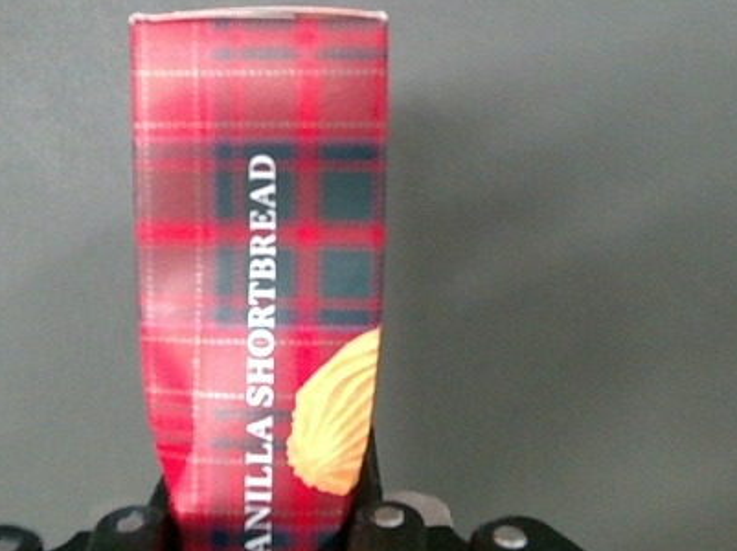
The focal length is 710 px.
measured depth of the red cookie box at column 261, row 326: 0.112 m
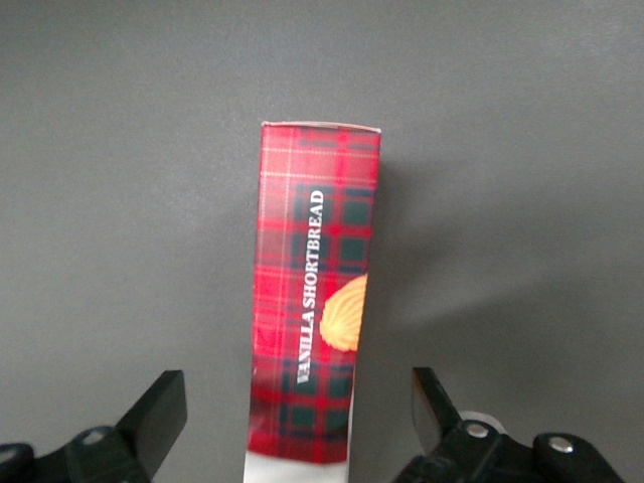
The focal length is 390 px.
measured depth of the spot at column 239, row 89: 0.228 m
